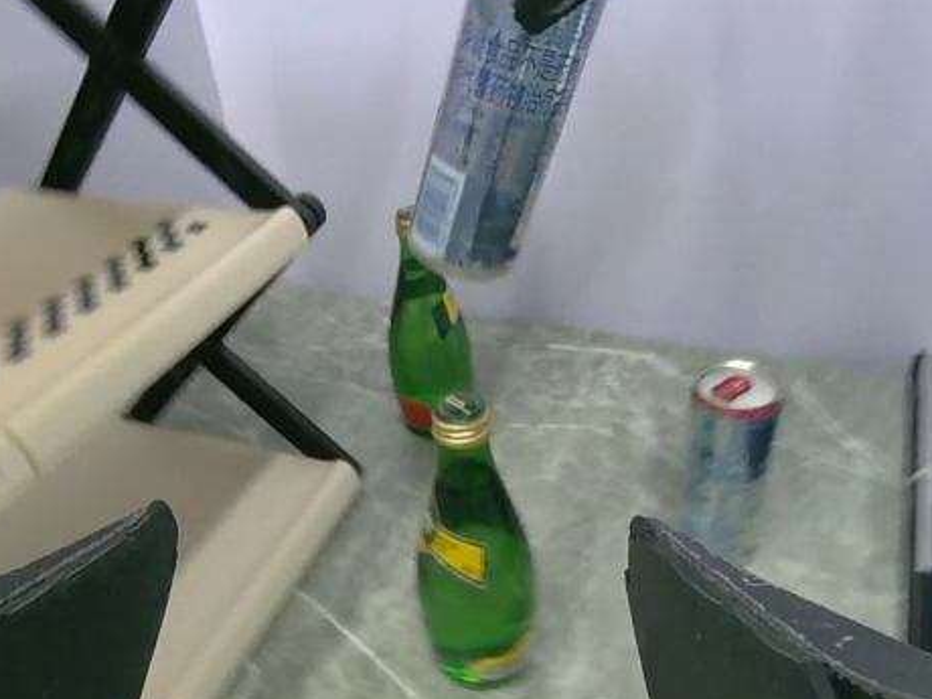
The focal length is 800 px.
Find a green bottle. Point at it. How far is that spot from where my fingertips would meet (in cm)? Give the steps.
Where the fingertips would meet: pixel (397, 533), depth ~ 14.9 cm
Green bottle: pixel (475, 550), depth ~ 40.0 cm
Forward = object depth - fingertip depth = 40.0 - 14.9 = 25.1 cm
Right of the fingertips ~ 2.9 cm
Down from the fingertips ~ 3.8 cm
Straight-line distance = sqrt(forward**2 + right**2 + down**2) = sqrt(25.1**2 + 2.9**2 + 3.8**2) = 25.6 cm
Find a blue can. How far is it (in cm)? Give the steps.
Pixel: (509, 88)
Edges: (442, 96), (557, 134)
Apparent span = sqrt((557 - 442)**2 + (134 - 96)**2) = 121 px
Actual span ~ 4.9 cm
Depth = focal length * actual span / apparent span = 800 * 4.9 / 121 = 32.4 cm
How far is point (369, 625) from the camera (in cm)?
51.4
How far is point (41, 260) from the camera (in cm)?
46.1
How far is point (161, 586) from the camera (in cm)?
14.4
